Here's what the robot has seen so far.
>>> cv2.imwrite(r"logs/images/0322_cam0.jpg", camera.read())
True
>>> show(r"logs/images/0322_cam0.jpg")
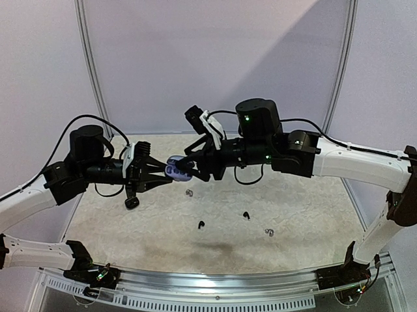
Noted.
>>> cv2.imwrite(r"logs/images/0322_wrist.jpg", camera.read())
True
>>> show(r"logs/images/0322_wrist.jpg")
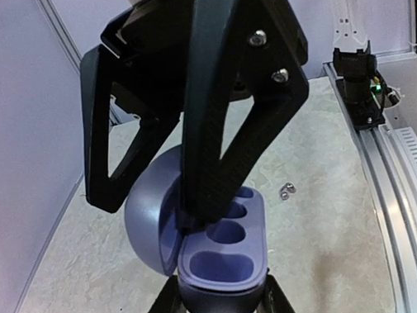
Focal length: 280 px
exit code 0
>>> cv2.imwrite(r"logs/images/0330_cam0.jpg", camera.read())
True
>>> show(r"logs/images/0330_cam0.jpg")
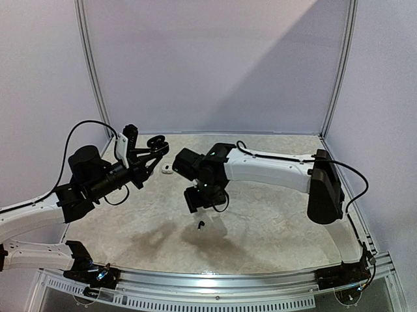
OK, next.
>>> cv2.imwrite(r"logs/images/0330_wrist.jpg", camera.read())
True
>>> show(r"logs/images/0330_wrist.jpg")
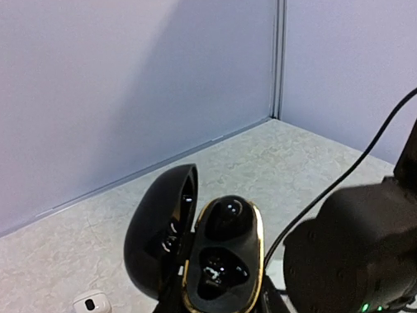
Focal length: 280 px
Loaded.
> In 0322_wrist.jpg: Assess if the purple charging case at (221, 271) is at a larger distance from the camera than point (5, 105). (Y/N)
N
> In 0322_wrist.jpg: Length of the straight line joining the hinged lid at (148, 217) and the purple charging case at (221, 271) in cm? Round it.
Approximately 3 centimetres.
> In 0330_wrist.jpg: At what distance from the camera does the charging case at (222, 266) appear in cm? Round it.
Its depth is about 8 centimetres.
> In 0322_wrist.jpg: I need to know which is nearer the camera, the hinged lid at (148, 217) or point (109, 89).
The hinged lid at (148, 217) is nearer.
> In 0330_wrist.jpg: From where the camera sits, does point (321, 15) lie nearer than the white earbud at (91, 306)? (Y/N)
N
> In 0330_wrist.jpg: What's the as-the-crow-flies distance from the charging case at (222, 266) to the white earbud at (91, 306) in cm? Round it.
Just about 36 centimetres.
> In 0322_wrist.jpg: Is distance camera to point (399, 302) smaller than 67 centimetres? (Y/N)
Y
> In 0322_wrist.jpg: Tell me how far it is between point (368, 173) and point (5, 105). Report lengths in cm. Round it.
Roughly 81 centimetres in a straight line.
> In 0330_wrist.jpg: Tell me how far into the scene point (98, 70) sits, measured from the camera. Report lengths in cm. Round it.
Its depth is about 53 centimetres.
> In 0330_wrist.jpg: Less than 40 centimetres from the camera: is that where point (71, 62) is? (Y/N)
N
